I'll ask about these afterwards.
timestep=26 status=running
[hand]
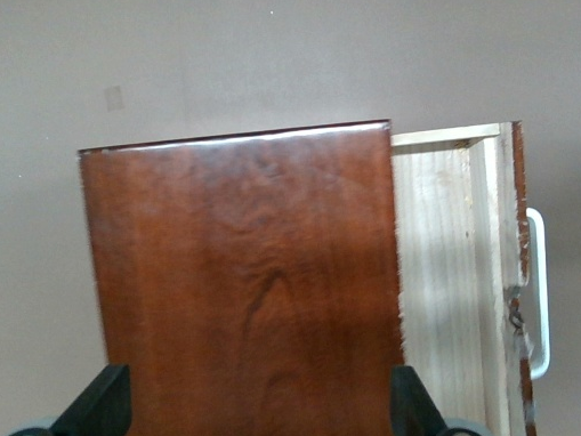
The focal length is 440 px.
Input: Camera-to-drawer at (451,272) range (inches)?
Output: 18
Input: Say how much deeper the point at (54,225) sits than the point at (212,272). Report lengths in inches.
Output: 9
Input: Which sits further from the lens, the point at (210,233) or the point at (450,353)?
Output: point at (450,353)
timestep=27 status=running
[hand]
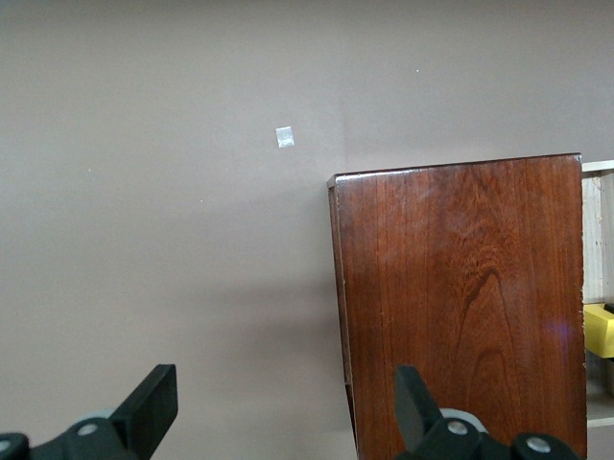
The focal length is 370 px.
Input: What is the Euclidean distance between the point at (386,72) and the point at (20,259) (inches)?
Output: 26
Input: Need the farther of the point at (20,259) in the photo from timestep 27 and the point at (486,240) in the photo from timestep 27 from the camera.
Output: point at (20,259) in the photo from timestep 27
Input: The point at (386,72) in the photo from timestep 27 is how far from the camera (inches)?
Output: 22
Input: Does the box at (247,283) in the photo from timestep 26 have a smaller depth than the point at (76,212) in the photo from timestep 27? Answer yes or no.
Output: yes
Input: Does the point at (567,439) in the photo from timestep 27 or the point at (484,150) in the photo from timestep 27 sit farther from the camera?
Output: point at (484,150) in the photo from timestep 27
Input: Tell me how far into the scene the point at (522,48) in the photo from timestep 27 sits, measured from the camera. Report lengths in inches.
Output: 22
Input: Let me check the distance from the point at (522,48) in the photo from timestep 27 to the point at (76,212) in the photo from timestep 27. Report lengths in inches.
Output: 29
